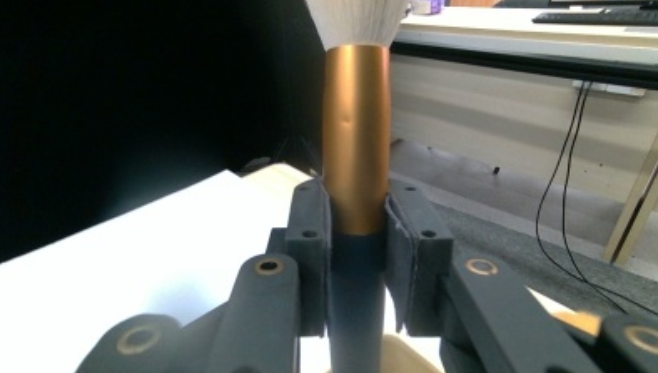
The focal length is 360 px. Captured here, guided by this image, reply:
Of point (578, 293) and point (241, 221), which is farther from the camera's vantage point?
point (578, 293)

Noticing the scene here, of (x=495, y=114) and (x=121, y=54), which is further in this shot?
(x=495, y=114)

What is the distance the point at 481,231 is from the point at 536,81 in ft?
1.971

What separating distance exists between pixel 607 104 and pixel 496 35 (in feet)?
1.235

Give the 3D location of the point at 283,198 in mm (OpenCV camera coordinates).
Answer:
(-67, 17, 528)

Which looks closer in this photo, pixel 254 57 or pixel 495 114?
pixel 254 57

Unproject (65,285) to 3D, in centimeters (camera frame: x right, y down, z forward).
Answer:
(-27.9, 10.5, 37.8)

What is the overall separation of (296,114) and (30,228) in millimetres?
717

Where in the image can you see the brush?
(354,144)

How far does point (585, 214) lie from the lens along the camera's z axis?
1.394 meters

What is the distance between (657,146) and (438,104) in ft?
2.233

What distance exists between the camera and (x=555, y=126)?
1.186 m

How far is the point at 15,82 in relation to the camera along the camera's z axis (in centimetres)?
60.5

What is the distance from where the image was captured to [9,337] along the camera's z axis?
326 mm

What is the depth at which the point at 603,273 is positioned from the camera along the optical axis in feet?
4.079

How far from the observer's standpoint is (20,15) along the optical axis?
23.55 inches

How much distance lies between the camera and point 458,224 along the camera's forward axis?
1509 mm

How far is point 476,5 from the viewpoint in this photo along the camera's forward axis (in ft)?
6.150
